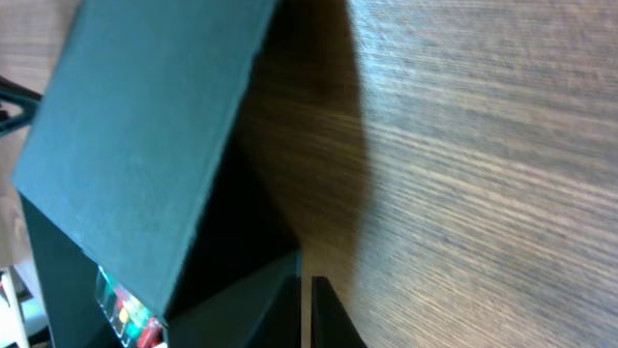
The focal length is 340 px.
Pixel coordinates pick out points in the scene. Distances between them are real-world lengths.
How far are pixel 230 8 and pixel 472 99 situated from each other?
103 mm

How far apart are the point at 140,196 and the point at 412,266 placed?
12.2 cm

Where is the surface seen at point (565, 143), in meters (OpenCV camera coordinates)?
(0.080, -0.010, 0.104)

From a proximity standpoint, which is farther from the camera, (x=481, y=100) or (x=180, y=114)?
(x=180, y=114)

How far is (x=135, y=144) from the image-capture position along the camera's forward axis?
0.15 m

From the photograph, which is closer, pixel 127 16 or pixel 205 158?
pixel 205 158

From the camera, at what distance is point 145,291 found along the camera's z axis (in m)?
0.13

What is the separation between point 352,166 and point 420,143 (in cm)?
3.4

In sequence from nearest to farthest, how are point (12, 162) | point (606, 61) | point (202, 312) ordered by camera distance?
point (606, 61)
point (202, 312)
point (12, 162)

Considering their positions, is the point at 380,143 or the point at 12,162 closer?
the point at 380,143

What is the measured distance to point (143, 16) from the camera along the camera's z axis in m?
0.18

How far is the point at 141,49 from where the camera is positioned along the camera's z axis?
0.566 ft

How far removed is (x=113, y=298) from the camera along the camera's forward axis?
0.27m

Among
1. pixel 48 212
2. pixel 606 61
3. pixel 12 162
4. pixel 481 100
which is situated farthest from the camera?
pixel 12 162

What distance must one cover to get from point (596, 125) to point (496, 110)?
0.089 feet

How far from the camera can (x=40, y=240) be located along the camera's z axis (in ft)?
0.80

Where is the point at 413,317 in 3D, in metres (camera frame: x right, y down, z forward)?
(0.047, 0.065, 0.152)

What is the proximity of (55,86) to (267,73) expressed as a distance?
0.517 feet

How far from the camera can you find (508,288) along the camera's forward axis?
0.12 meters

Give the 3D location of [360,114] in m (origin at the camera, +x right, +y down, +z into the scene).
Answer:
(0.022, -0.026, 0.145)

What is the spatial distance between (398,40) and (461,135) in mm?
43

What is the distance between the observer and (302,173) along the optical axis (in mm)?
173

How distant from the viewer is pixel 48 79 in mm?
375
